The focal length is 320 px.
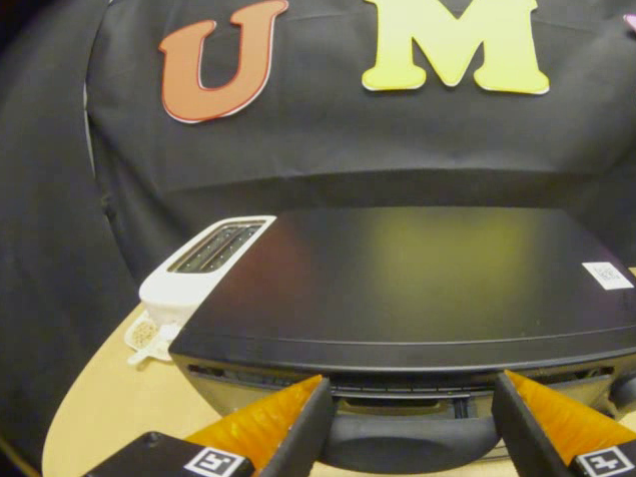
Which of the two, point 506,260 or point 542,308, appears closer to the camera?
point 542,308

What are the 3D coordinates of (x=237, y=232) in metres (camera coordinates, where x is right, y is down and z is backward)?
(-0.109, -0.010, -0.427)

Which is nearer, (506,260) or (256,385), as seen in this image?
(256,385)

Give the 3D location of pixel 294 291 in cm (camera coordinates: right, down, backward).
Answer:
(-1.6, 4.0, -21.6)

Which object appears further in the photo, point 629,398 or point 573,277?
point 573,277

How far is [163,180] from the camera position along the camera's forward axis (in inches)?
26.55

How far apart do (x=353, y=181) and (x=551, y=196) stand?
383 mm

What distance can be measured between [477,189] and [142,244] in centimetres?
79.5

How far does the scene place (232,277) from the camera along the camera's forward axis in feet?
0.81

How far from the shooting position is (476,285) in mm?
185

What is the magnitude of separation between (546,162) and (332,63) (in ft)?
1.49

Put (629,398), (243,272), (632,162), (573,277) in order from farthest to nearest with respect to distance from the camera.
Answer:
(632,162)
(243,272)
(573,277)
(629,398)

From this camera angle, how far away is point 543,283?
0.17m

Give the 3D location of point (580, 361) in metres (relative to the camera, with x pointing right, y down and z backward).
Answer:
(0.121, 0.068, -0.105)

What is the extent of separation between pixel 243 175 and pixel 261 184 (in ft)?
0.15

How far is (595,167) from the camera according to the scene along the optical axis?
0.44 meters

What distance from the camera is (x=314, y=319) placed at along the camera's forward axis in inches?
7.21

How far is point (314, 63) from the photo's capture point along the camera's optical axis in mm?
519

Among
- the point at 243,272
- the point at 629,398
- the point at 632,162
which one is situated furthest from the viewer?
the point at 632,162

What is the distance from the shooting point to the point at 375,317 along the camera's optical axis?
17.5 cm

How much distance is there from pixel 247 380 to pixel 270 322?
43 millimetres

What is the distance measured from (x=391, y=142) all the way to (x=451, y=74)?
184mm

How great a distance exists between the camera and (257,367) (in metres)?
0.15
